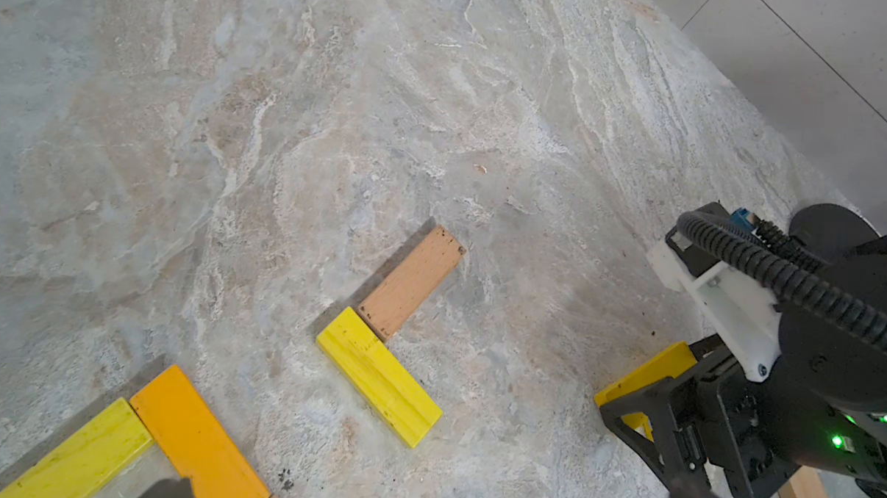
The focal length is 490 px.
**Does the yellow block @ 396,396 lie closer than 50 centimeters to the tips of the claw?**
yes

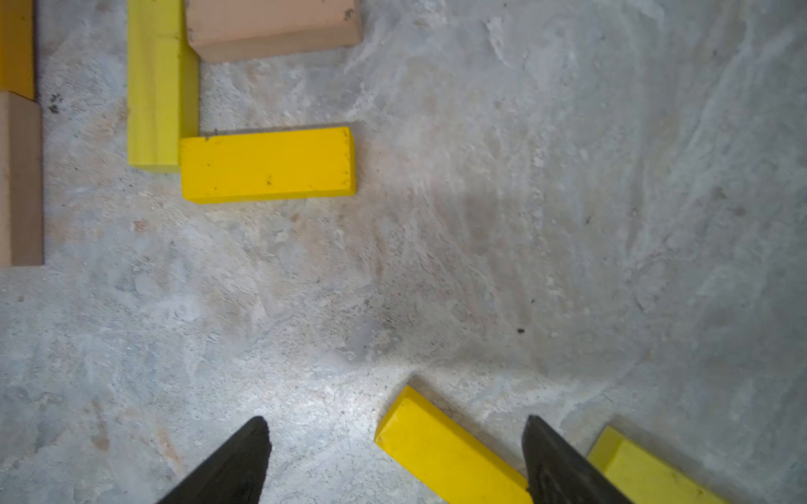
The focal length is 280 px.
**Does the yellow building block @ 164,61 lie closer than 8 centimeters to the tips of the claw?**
no

